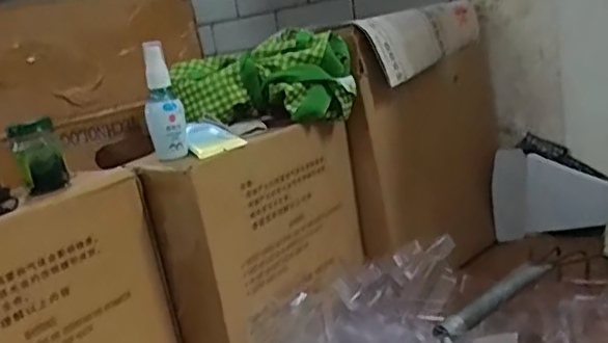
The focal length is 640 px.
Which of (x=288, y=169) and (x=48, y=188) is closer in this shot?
(x=48, y=188)

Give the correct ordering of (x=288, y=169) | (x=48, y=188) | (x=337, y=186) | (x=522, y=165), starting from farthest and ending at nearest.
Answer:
(x=522, y=165), (x=337, y=186), (x=288, y=169), (x=48, y=188)

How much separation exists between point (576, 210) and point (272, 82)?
0.589 meters

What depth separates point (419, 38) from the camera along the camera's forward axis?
85.7 cm

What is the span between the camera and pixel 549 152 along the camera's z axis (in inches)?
40.04

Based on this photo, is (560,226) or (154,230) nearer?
(154,230)

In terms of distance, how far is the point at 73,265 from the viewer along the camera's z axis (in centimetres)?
58.7

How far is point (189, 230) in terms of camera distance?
25.10 inches

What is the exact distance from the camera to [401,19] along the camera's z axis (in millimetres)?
867

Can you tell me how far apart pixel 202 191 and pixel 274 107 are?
208 millimetres

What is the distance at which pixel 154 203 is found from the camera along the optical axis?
0.656 m

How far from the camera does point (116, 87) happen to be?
2.860 feet

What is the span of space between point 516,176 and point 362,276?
358 mm

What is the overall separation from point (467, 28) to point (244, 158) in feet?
1.562

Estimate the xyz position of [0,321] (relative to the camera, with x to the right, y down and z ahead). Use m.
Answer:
(-0.251, 0.124, 0.529)

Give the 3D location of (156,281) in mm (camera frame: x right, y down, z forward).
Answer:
(-154, 114, 666)

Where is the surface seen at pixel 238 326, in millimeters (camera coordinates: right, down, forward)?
(-69, 161, 666)

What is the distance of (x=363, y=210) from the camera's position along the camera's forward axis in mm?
851

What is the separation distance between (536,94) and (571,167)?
12.9 cm

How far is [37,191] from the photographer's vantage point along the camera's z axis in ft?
1.964

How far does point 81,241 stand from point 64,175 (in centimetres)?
7.3

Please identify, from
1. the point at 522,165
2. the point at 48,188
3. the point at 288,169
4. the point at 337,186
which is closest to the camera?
the point at 48,188

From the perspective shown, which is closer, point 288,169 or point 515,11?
point 288,169
